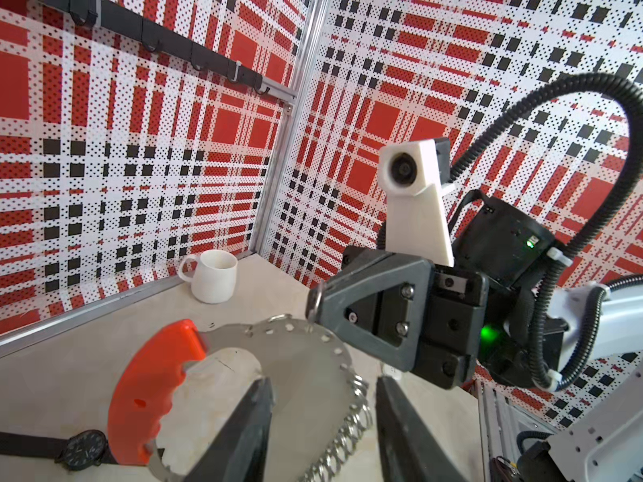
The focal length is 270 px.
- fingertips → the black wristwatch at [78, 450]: 416 mm.
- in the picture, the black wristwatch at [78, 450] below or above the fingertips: Below.
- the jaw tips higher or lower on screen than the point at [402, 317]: Lower.
